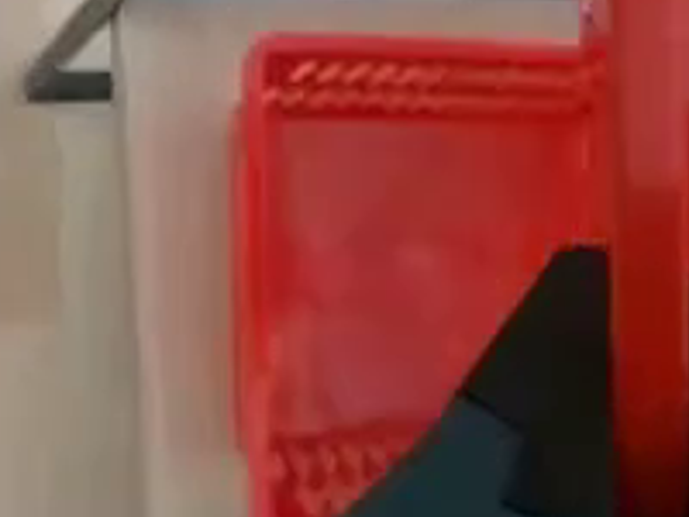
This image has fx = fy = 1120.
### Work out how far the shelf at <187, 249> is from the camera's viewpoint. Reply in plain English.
From the lens, the shelf at <187, 249> is about 0.301 m away.

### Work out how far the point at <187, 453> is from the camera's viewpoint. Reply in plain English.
From the lens, the point at <187, 453> is about 0.302 m away.

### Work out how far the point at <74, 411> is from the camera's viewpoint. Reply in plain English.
From the lens, the point at <74, 411> is about 0.393 m away.

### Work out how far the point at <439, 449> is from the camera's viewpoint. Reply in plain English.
From the lens, the point at <439, 449> is about 0.069 m away.

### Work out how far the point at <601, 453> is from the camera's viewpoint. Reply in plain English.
From the lens, the point at <601, 453> is about 0.068 m away.

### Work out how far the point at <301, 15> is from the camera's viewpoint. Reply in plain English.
From the lens, the point at <301, 15> is about 0.284 m away.

